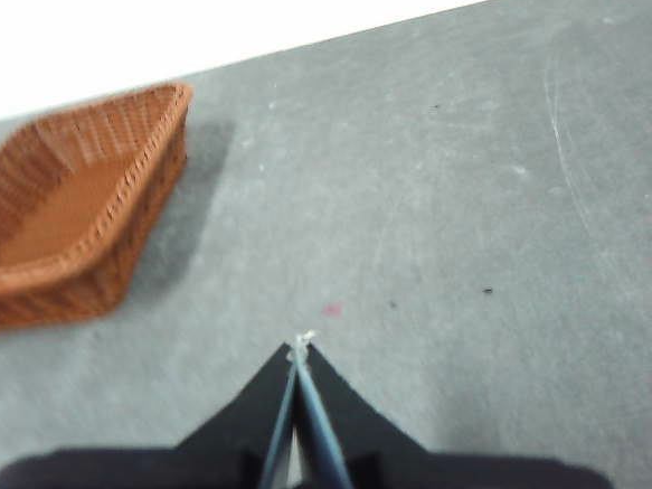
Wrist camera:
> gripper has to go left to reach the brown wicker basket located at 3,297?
yep
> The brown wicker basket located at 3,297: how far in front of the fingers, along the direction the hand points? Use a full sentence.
The gripper's remaining advance to be level with the brown wicker basket located at 3,297 is 16.0 cm.
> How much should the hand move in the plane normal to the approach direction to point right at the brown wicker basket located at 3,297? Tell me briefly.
Move the gripper 17.9 cm left and 6.1 cm down.
